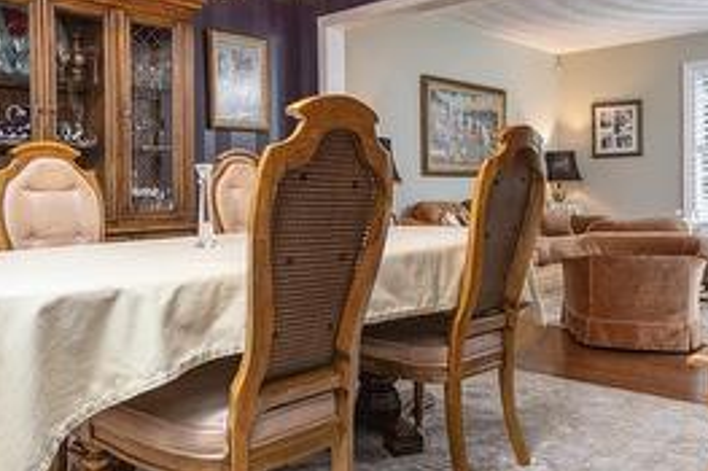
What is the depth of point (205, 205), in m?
2.20
